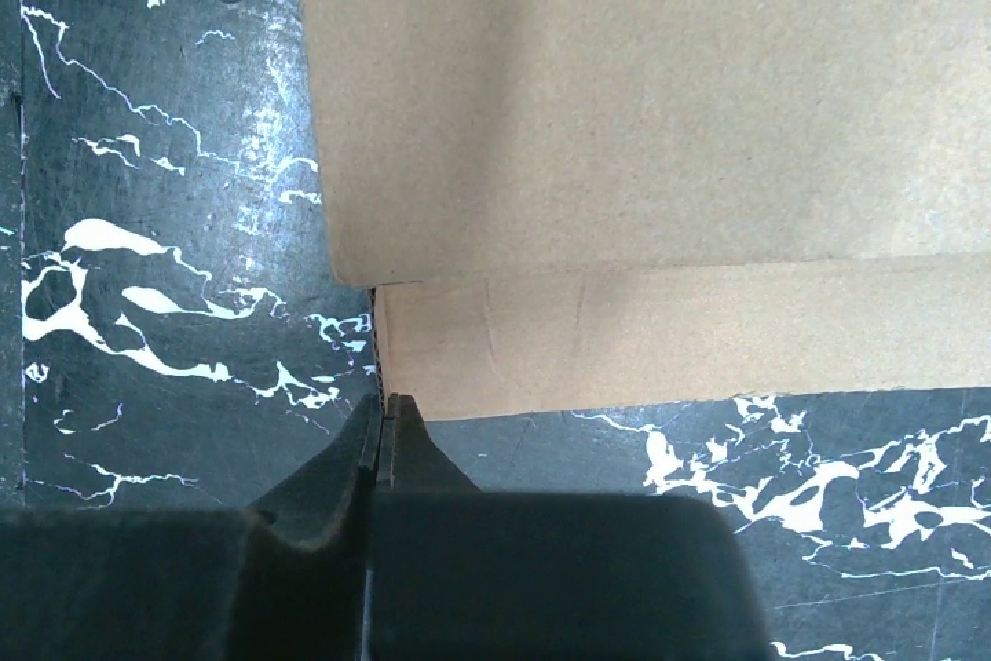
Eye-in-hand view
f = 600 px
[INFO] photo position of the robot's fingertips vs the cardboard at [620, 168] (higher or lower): lower
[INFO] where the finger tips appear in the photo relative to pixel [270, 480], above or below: above
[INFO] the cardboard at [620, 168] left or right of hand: right
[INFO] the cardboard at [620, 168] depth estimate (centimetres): 8.9
